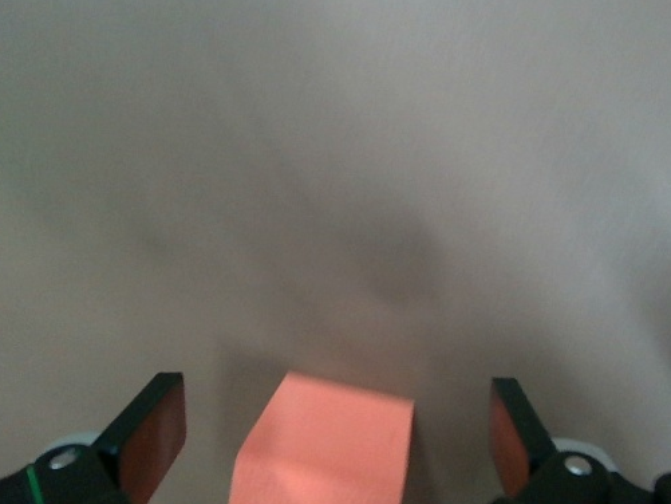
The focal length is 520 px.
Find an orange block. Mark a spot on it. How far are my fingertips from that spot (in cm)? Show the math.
Where the fingertips would meet: at (338, 403), depth: about 16.4 cm
Orange block: at (326, 452), depth: about 18.9 cm
Forward = object depth - fingertip depth = 18.9 - 16.4 = 2.5 cm
Right of the fingertips: about -0.6 cm
Down from the fingertips: about 2.7 cm
Distance = sqrt(forward^2 + right^2 + down^2) = sqrt(2.5^2 + (-0.6)^2 + 2.7^2) = 3.7 cm
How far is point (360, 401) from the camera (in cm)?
22.7
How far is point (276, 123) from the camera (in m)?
0.225
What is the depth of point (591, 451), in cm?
21.2
